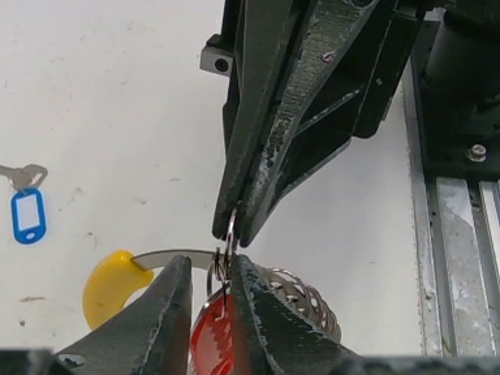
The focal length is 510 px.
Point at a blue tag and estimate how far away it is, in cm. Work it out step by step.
Location: (27, 206)
Edges: (12, 218), (44, 215)
Apparent size = sqrt((44 - 12)^2 + (218 - 215)^2) = 32 px
Actual size: about 2.3 cm
Depth = focal length * actual size / apparent size = 510 * 2.3 / 32 = 36.7 cm
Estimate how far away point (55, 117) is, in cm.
42.3
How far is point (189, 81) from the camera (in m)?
0.448
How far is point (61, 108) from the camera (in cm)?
43.0
